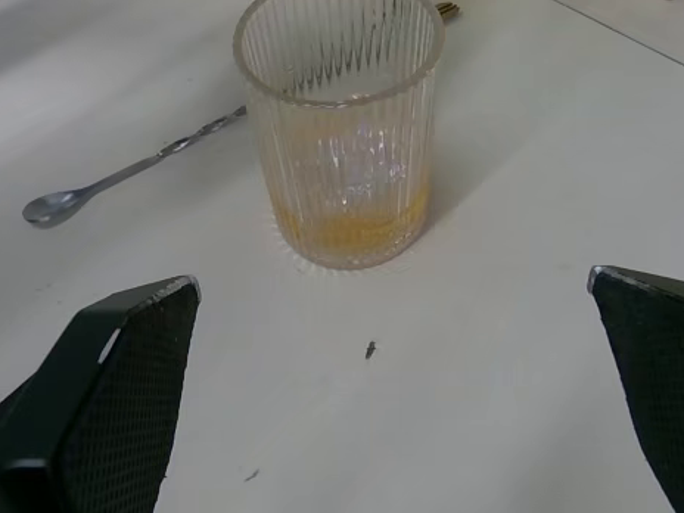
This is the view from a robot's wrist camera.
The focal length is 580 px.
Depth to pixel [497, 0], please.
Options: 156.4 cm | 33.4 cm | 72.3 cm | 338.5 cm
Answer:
33.4 cm
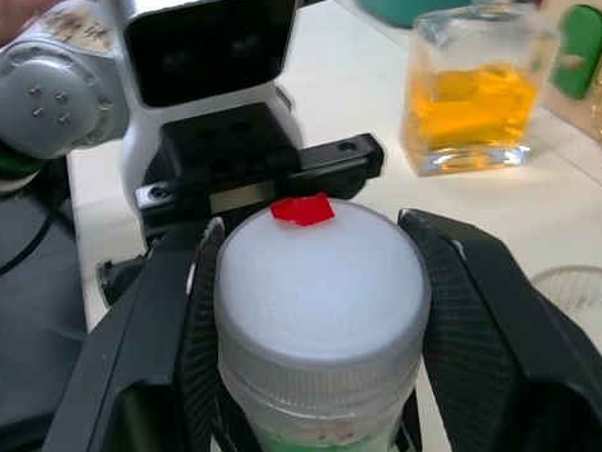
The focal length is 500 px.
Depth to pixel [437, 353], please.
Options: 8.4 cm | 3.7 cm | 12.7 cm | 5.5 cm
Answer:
8.4 cm
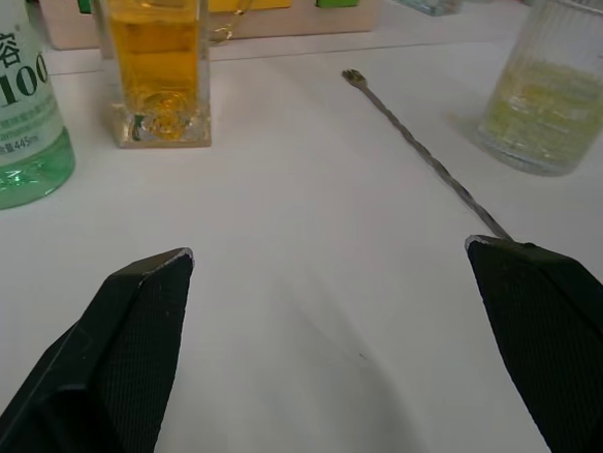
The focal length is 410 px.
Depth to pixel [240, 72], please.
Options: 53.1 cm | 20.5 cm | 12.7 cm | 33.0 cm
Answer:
33.0 cm
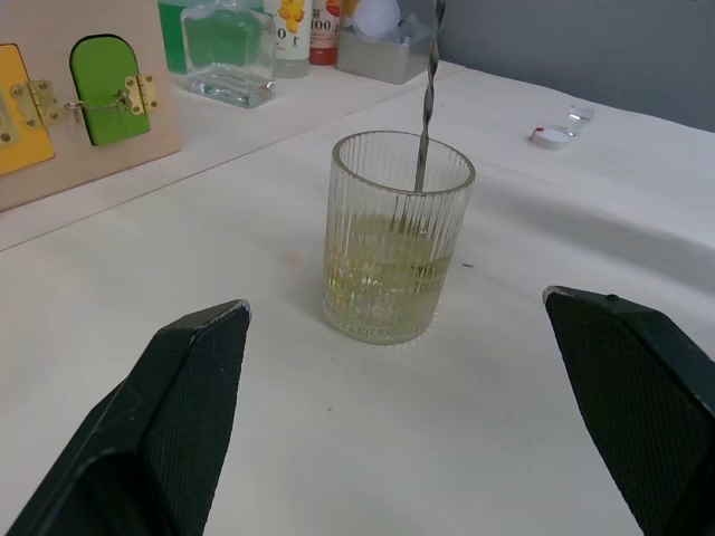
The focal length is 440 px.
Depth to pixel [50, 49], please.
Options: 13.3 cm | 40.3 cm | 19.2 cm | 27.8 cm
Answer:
27.8 cm
